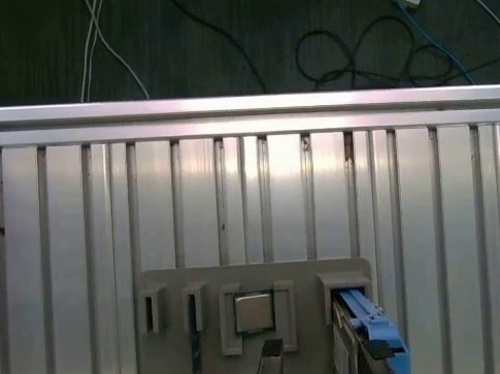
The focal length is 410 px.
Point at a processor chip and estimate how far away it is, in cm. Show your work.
Position in the image: (250, 311)
Opposite edges: (253, 294), (255, 333)
Span in pixels = sqrt((255 - 253)^2 + (333 - 294)^2) = 39 px
Real span: about 3.4 cm
Depth = focal length * real span / span in pixels = 410 * 3.4 / 39 = 35.7 cm
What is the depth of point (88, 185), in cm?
37.3
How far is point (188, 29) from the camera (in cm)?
121.0
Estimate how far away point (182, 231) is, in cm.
37.6
